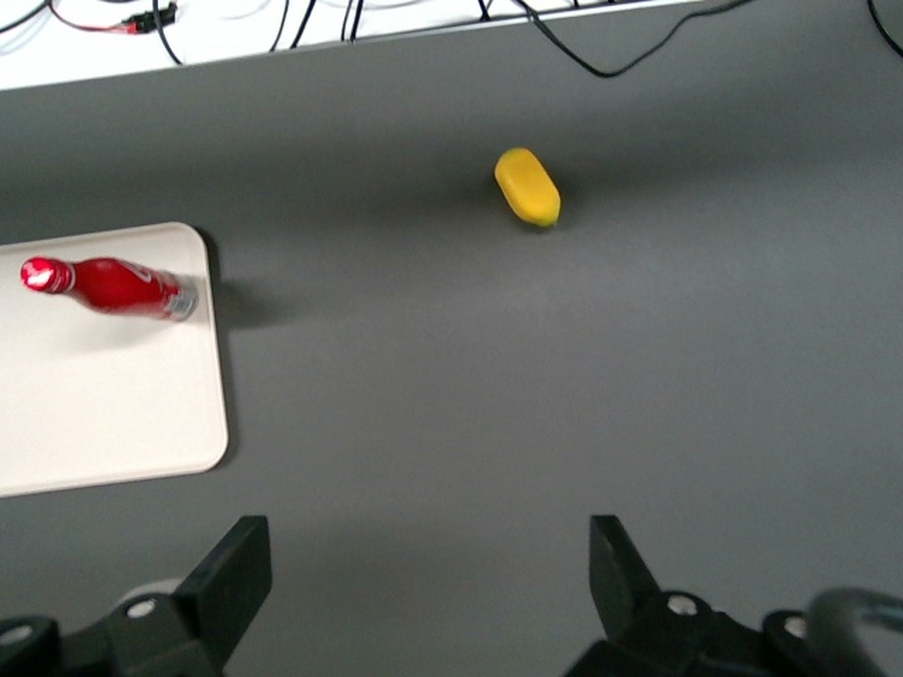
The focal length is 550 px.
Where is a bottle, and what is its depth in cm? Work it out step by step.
Location: (107, 285)
Edge pixels: (105, 311), (113, 258)
Size in pixels = sqrt((113 - 105)**2 + (311 - 258)**2) = 54 px
True size ~ 4.7 cm
Depth = focal length * true size / size in pixels = 550 * 4.7 / 54 = 47.9 cm
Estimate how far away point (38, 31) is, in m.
0.605
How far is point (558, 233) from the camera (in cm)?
58.2
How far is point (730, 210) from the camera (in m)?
0.580
